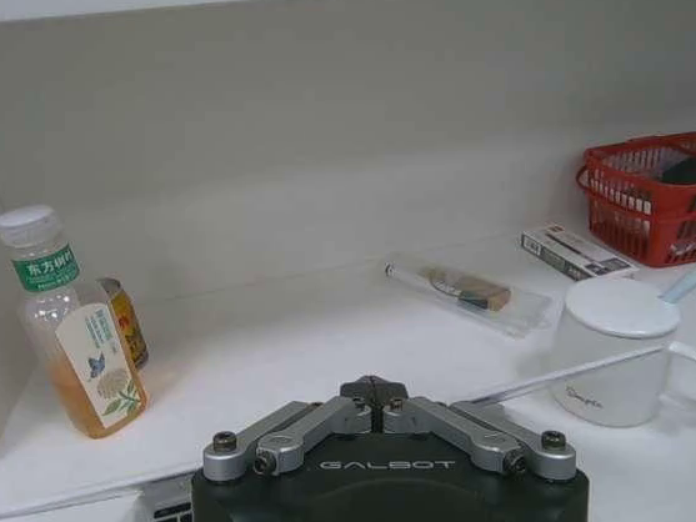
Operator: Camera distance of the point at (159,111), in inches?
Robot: The point at (159,111) sits about 21.4 inches away.
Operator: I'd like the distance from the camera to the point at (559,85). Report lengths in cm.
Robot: The depth is 64.8 centimeters.
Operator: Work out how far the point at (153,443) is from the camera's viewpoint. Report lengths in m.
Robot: The camera is 0.422 meters from the point at (153,443).
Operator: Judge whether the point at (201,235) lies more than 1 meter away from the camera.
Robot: No.
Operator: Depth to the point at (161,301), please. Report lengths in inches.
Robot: 25.1 inches.
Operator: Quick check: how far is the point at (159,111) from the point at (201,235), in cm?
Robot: Straight line: 15.3 centimeters.
